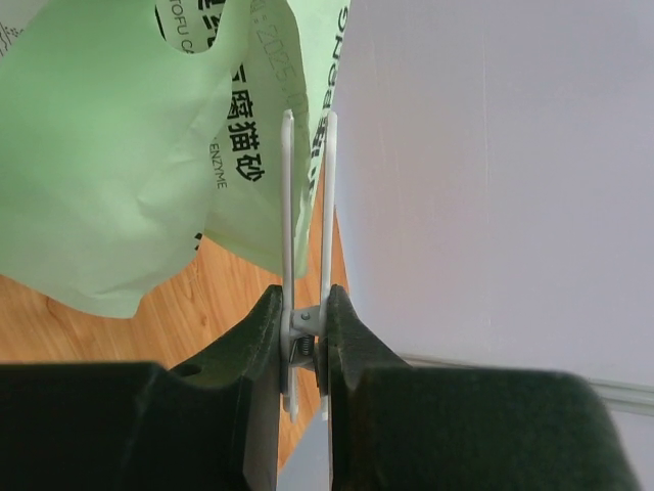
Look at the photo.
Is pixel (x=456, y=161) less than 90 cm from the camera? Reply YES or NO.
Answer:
YES
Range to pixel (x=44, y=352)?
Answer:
25.9 cm
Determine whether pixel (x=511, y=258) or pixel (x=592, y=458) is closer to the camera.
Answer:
pixel (x=592, y=458)
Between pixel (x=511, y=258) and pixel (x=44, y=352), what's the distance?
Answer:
58.3 cm
